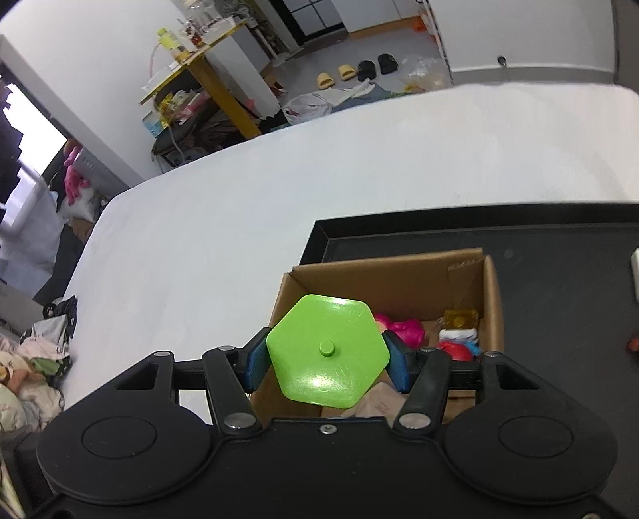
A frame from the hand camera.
> Camera-to-pixel (316, 113) range? No need to be exact. Answer in a sentence.
It's 1.33 m away.
> Which is farther out, pixel (344, 127) or pixel (116, 86)? Answer in a sentence.
Pixel (116, 86) is the more distant one.
> For pixel (517, 237) and pixel (374, 256), which is farther from the camera? Answer in a sentence.
The more distant is pixel (374, 256).
> For pixel (572, 209) and pixel (222, 361), which is farther from the camera? Tell me briefly.
Looks like pixel (572, 209).
> Report the point-to-point distance between pixel (517, 237) and pixel (316, 113). No need to be exact. Tell me briefly.
Looks like 1.32 m.
